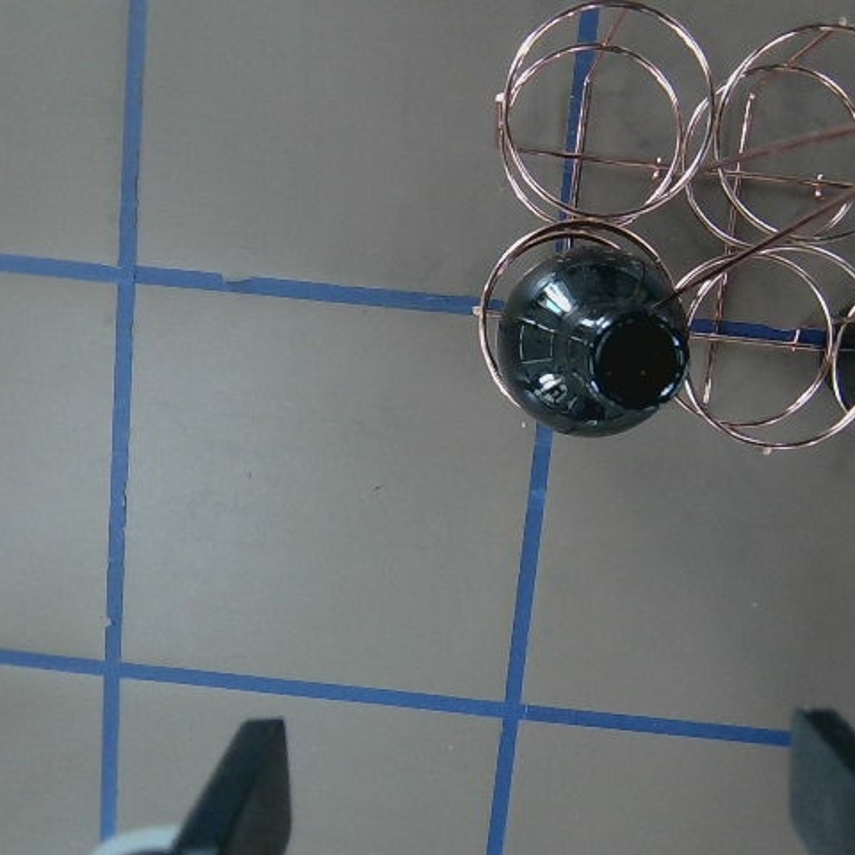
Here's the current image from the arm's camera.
Is the bottle at [594, 337] on the left or right of the gripper as seen in the photo? right
After a 100 mm push forward along its pointing axis, is the end effector still shy of the bottle at [594, 337]? no
What's the image-vertical offset of the bottle at [594, 337] from the gripper's line in the wrist camera in millimetres? No need to be exact. 77 up
